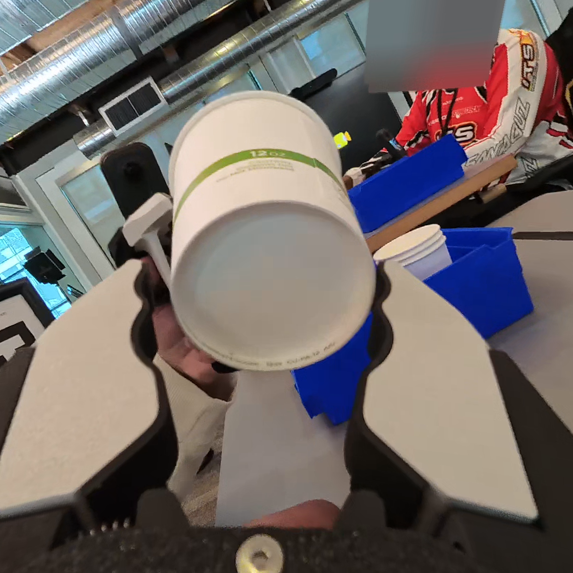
Query: What's the z-distance of the cup at pixel 268,227 from the camera?
a) 108 millimetres
b) 51 millimetres
Result: a) 108 millimetres
Query: camera to the blue bin at pixel 481,287 distance pls
a) 316 millimetres
b) 445 millimetres
Result: b) 445 millimetres
Query: I want the depth gap: how far behind the point at 476,275 is the point at 367,239?
a) 421 millimetres
b) 298 millimetres
Result: a) 421 millimetres
